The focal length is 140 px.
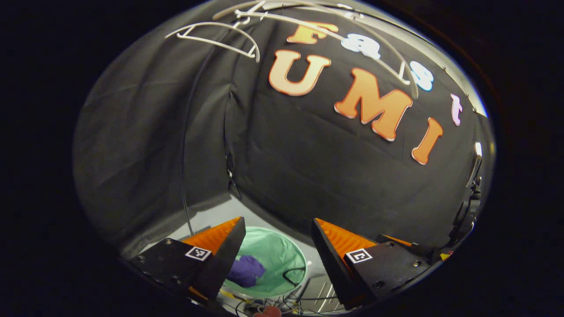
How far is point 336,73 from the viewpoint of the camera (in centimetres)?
46.5

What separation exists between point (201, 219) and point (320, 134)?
83.5cm

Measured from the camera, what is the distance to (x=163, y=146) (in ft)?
1.68

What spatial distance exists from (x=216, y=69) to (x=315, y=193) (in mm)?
946

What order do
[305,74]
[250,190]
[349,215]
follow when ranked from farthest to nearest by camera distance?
[250,190] > [349,215] > [305,74]

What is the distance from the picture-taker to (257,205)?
903 mm

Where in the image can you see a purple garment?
(246, 270)

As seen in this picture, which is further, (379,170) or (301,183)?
(301,183)

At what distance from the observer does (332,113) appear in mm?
546

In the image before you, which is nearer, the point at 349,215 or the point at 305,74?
the point at 305,74

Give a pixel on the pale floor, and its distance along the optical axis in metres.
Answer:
(212, 215), 0.714 metres

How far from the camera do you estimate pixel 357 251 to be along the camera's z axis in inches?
2.49

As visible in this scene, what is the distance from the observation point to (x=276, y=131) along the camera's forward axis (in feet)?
2.29

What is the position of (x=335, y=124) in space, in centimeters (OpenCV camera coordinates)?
(23.5, -17.4, 56.0)

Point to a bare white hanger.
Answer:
(220, 37)

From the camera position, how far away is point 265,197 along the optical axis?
2.834 feet

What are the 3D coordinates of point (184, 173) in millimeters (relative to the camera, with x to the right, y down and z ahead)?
(-542, 85, 651)

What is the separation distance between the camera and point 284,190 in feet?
2.58

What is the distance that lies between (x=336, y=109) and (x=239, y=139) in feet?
1.90

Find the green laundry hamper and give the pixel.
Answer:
(282, 251)

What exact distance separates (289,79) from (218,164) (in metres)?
0.69
